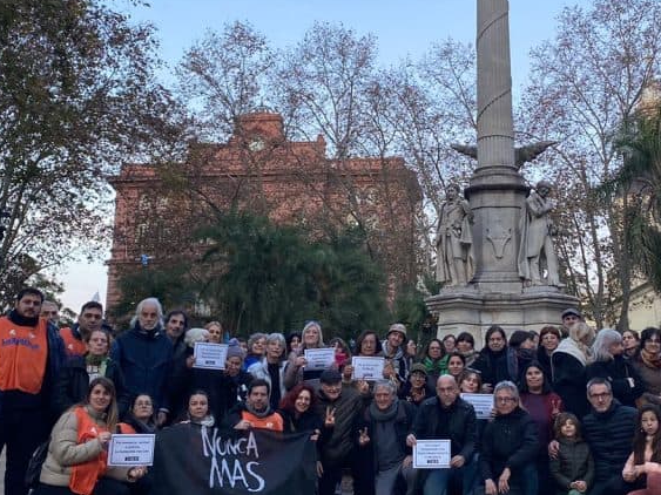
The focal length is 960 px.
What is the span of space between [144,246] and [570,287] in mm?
15278

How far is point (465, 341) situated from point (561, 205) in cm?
2081

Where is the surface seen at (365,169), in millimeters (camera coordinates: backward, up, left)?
(-37856, 3085, -1400)

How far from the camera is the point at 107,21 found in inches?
719

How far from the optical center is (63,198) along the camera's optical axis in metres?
23.9

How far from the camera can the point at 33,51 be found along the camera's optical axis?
51.9 ft

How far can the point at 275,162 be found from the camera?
3772 cm

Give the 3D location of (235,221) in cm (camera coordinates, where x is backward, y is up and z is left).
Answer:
(-2523, 70, 245)

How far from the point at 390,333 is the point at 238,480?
395 centimetres

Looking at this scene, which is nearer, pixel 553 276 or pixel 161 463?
pixel 161 463

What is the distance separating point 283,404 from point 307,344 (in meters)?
1.54

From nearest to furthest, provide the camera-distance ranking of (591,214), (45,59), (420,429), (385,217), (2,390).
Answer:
(2,390) → (420,429) → (45,59) → (591,214) → (385,217)

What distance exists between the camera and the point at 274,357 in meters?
11.4

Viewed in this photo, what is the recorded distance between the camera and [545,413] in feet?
31.6

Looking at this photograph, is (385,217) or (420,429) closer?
(420,429)

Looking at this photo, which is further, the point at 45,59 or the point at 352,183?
the point at 352,183

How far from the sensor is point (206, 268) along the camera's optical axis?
29.5 metres

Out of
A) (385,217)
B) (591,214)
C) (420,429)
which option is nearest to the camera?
(420,429)

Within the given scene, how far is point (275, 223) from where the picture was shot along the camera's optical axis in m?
27.8

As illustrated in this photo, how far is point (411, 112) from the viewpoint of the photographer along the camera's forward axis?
36064mm

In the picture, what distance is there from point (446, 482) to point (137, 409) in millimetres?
3162

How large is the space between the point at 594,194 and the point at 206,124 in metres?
16.6

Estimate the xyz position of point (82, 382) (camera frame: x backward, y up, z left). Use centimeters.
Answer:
(-858, -117, 213)
